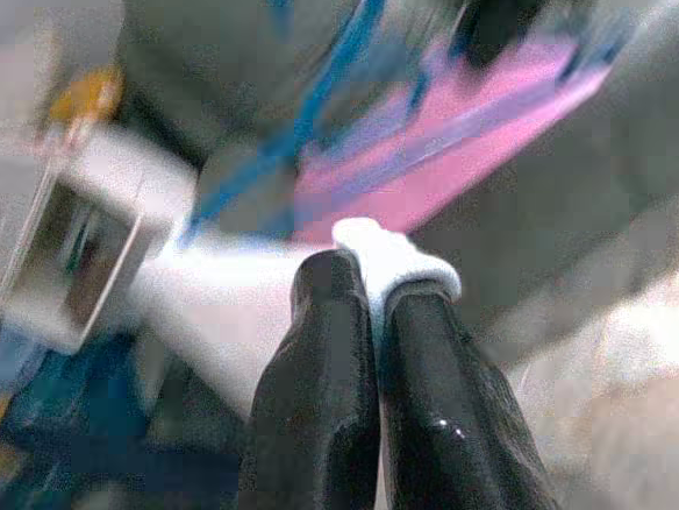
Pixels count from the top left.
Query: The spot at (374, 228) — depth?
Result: approx. 4in
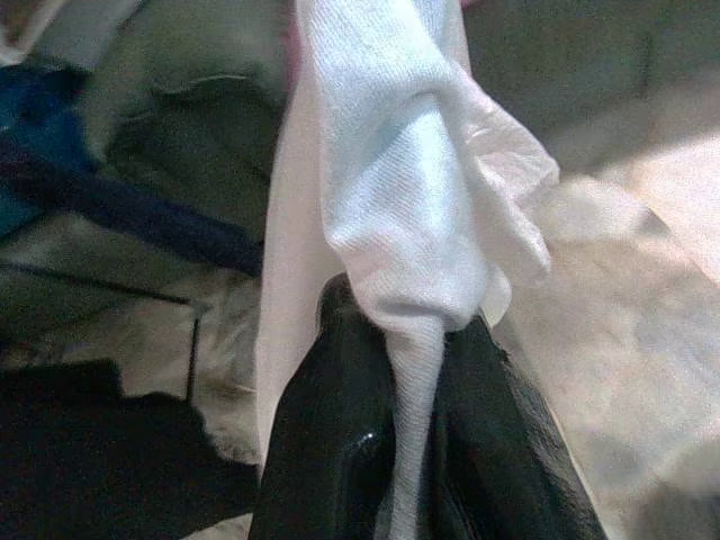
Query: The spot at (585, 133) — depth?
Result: approx. 35in
